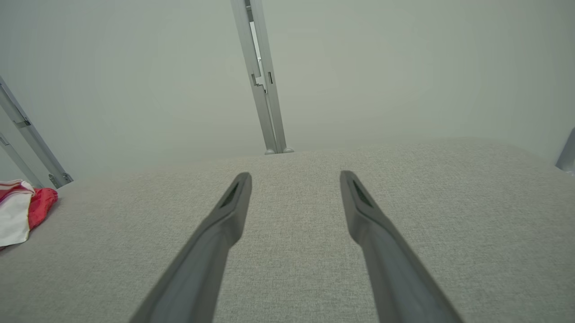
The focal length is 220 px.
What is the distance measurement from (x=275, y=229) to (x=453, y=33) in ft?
2.29

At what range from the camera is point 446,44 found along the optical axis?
59.2 cm

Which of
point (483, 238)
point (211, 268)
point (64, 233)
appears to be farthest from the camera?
point (64, 233)

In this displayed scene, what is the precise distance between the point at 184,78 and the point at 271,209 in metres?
0.62

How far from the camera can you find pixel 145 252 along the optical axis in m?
0.28

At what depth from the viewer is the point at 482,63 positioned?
1.978ft

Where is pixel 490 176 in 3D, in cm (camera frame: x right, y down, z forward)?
(29.7, 2.2, 31.7)

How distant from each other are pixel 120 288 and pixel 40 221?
305 mm

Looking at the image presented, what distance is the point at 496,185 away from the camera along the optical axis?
0.978 feet

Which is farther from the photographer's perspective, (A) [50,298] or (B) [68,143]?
(B) [68,143]

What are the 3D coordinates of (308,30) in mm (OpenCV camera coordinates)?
(58, -366, 615)

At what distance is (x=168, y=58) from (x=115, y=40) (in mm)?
182

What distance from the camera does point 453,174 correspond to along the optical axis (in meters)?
0.33

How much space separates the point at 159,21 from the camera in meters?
0.65

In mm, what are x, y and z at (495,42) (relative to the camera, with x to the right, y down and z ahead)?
(562, -321, 574)

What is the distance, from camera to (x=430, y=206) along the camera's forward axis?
0.28 meters

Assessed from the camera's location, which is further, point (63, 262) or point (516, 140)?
point (516, 140)

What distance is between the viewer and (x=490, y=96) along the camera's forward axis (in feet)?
2.10

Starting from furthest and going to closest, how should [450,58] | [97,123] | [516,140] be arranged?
[97,123] → [516,140] → [450,58]

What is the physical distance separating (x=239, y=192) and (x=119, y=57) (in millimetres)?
888

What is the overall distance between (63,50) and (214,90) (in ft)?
1.78

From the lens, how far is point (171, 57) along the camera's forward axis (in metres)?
0.69

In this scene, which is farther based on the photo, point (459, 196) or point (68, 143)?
point (68, 143)
